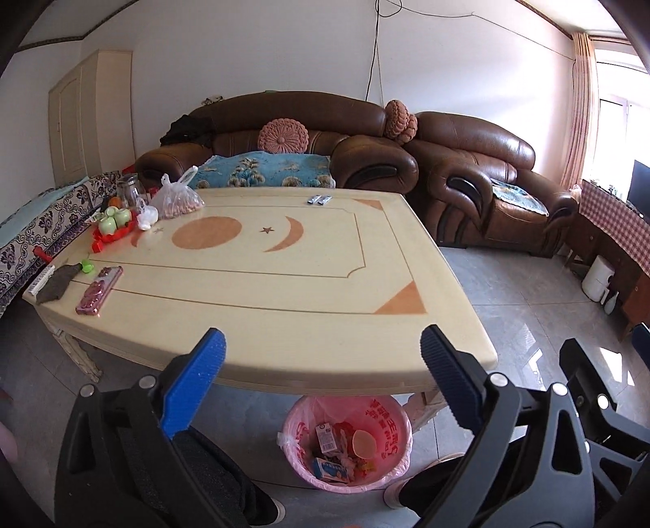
distance camera the surface at (421, 205)
[A] 1.48 m
[B] 2.22 m
[C] 0.98 m
=> [A] 1.48 m
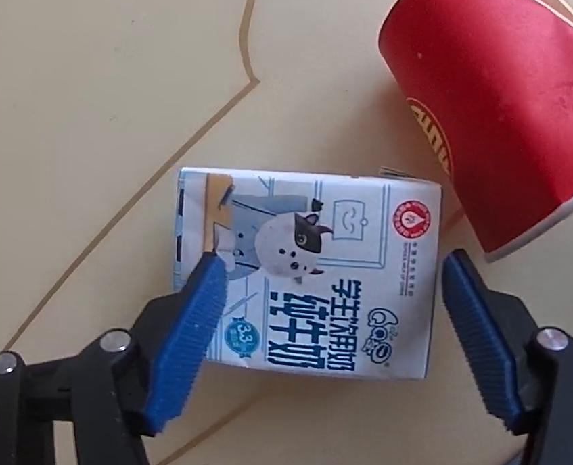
distance camera the surface at (11, 240)
[A] 0.29 m
[B] 0.19 m
[C] 0.12 m
=> [B] 0.19 m
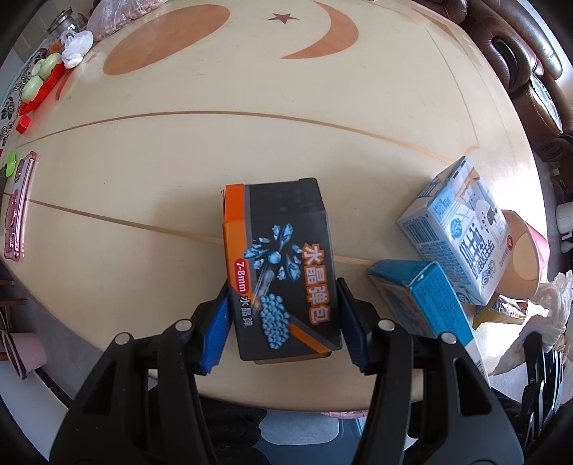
distance camera the surface at (312, 135)
[A] 0.24 m
[B] 0.15 m
[C] 0.38 m
[D] 0.10 m
=> [B] 0.15 m
